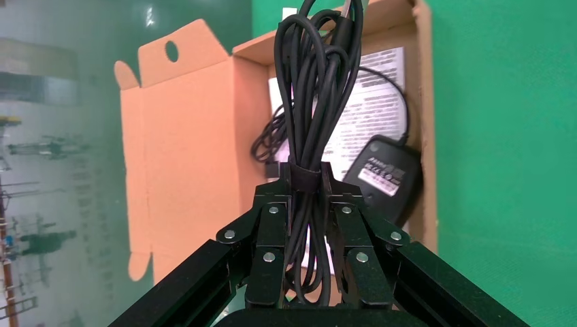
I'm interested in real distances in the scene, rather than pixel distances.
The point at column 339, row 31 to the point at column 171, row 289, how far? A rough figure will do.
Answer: around 126 millimetres
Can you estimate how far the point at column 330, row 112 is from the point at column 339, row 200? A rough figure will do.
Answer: around 41 millimetres
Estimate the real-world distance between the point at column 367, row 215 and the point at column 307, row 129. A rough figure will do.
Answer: around 51 millimetres
